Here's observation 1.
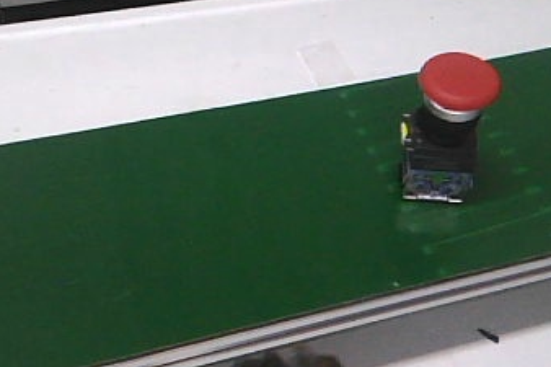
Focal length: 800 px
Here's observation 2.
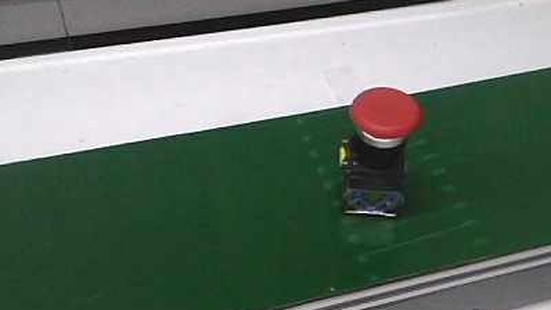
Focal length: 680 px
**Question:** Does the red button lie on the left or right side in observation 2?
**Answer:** right

